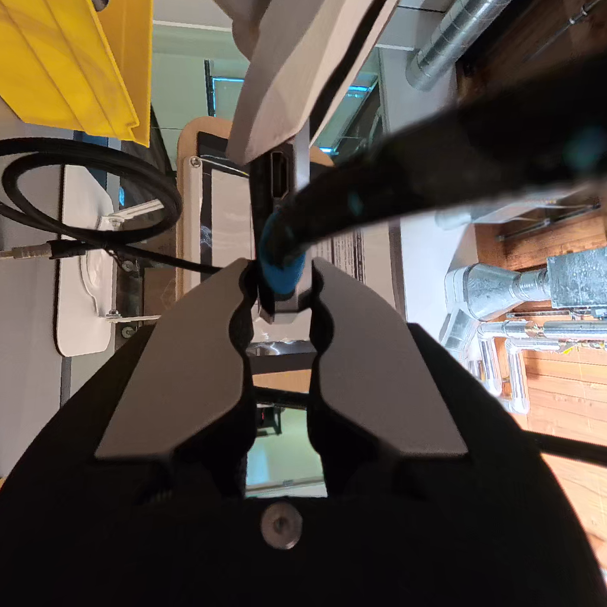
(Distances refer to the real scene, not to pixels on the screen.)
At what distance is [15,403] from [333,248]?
38.2 centimetres

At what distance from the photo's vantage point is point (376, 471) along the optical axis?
6.3cm

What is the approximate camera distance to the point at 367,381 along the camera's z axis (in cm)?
8.0

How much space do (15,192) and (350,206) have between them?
224 mm

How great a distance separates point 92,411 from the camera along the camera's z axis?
7.0 cm

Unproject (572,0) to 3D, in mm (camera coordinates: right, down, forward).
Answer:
(1714, -1948, 2205)

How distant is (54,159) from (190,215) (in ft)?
0.643

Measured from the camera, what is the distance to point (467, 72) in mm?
3363

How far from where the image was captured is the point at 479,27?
255.5 centimetres

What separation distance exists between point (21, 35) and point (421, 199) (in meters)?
0.281

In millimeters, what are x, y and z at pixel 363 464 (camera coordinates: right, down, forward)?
(11, 31, 70)

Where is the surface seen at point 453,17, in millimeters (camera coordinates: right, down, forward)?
(1132, -2180, 2583)

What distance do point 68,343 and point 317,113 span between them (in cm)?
36.4

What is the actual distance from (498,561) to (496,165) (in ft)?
0.172

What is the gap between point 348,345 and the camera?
0.089 m

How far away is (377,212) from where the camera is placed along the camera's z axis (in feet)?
0.197

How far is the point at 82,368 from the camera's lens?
41.5 centimetres

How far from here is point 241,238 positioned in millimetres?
414
